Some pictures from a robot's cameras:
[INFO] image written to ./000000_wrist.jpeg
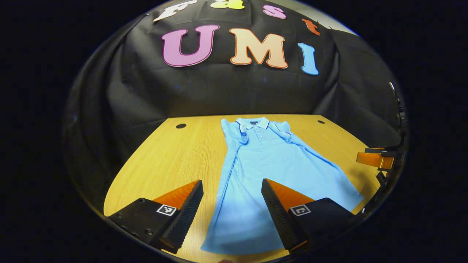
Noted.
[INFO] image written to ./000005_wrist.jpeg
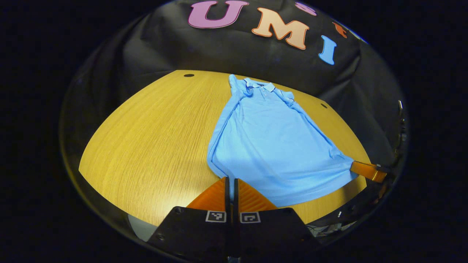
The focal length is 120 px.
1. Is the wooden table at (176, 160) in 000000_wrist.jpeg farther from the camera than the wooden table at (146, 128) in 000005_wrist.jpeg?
yes
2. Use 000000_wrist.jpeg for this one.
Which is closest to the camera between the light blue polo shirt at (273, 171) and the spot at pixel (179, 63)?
the light blue polo shirt at (273, 171)
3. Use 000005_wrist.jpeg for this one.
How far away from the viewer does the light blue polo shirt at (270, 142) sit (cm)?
23.4 cm
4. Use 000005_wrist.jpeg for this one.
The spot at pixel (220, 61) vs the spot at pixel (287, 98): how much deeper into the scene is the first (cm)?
10.8 cm
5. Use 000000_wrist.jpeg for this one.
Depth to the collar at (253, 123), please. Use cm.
52.2 cm
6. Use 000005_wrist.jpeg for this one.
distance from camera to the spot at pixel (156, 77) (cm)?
49.6 cm
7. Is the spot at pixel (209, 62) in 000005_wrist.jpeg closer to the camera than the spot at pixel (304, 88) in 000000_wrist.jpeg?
yes
